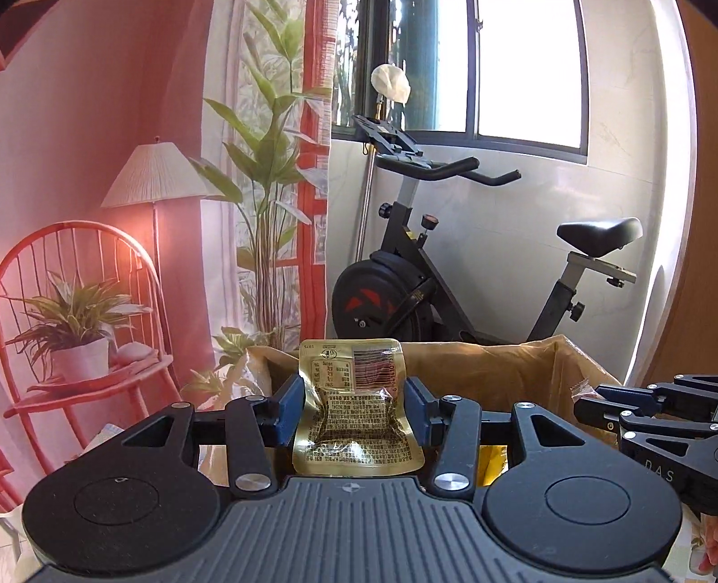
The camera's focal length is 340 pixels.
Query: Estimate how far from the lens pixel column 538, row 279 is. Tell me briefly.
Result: I'd say 105.9 cm.
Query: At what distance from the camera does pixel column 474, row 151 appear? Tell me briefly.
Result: It's roughly 110.5 cm from the lens.
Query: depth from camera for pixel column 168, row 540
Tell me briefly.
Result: Roughly 3.8 cm.
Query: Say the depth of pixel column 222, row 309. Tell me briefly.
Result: Close to 77.4 cm.
